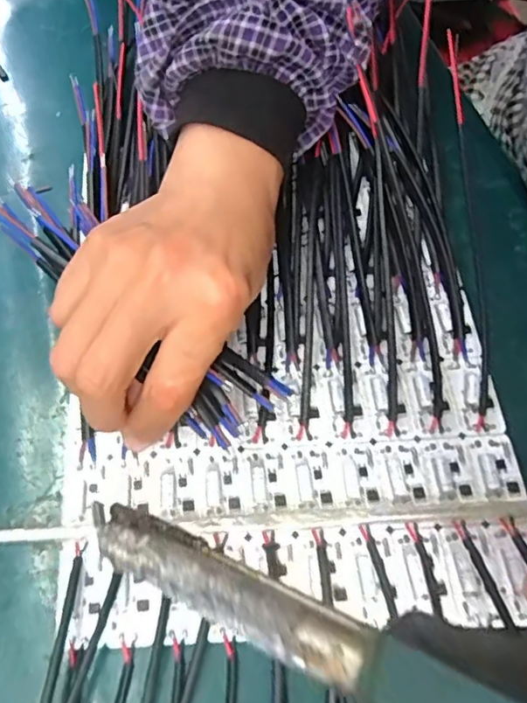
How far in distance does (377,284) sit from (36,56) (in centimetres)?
26.4

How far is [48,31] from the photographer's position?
1.152 ft

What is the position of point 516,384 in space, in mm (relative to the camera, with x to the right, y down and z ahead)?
(115, 10, 299)

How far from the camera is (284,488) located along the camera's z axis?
0.279 metres

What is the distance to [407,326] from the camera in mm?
300

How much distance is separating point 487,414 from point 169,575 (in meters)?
0.177

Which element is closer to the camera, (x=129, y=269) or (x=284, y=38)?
(x=129, y=269)

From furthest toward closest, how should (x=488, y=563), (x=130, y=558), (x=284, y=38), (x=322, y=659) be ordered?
(x=488, y=563), (x=284, y=38), (x=130, y=558), (x=322, y=659)

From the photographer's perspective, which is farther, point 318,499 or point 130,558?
point 318,499

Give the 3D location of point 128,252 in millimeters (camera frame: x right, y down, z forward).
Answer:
(-54, -41, 226)

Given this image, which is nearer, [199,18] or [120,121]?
[199,18]

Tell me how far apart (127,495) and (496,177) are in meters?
0.256

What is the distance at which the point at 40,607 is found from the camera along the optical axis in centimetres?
26.2

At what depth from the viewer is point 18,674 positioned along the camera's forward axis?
253 millimetres

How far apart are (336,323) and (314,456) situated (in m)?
0.064

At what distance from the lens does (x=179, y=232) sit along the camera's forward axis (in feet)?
0.756

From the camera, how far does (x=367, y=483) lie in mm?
282

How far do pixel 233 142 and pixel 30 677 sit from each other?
234 mm

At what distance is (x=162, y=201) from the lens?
0.254 meters

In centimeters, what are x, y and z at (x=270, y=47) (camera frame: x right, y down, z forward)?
(0.4, -14.0, 24.7)

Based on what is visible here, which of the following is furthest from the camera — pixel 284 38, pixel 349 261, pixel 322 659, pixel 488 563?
pixel 349 261

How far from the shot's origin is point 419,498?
0.923ft

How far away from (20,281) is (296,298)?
0.478ft
